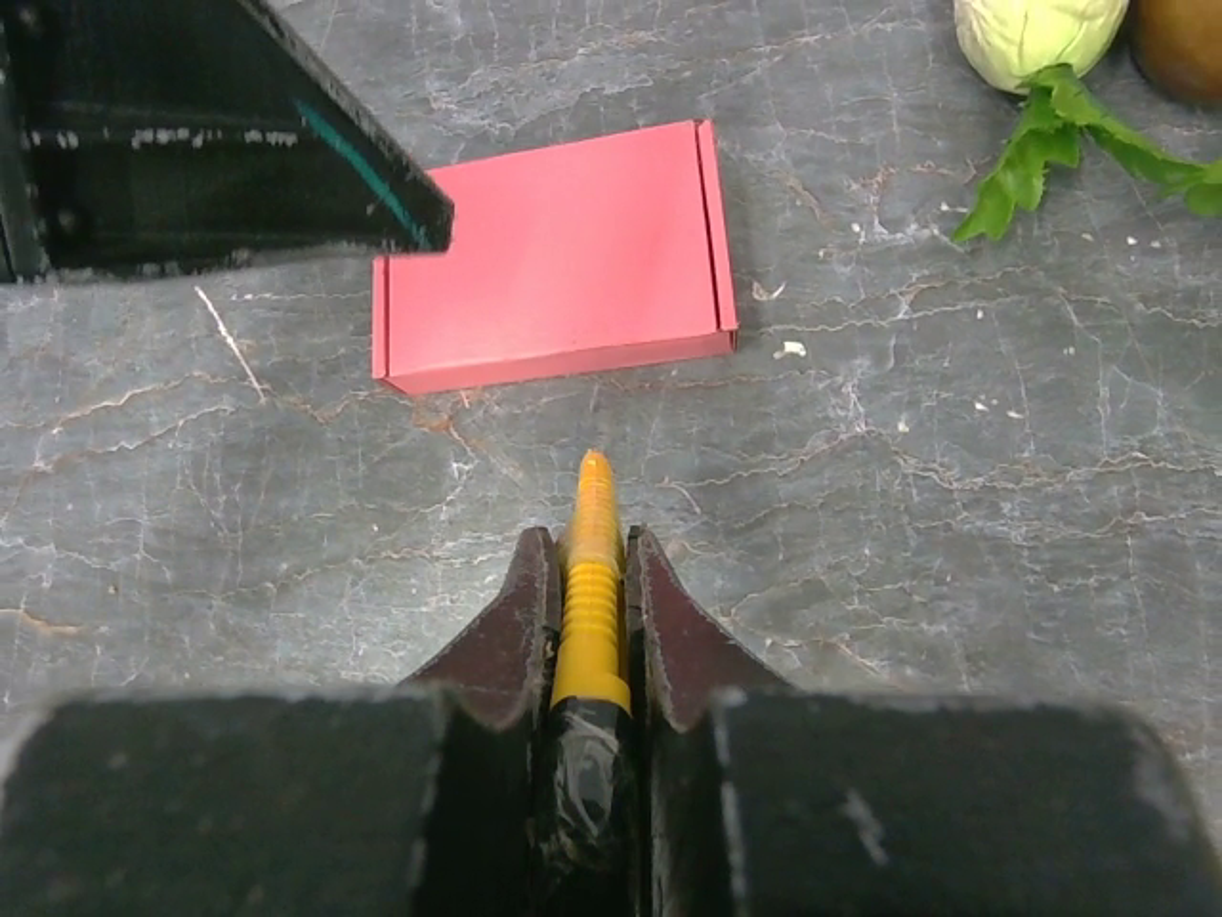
Prompt: Suppose the green leaf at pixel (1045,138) gets bumped rightward in the photo. Does that move it toward the centre?
Response: No

Prompt: To push the green leaf off the farther of the photo's left and right edges, which side of it do I poke, left or right?
Response: Right

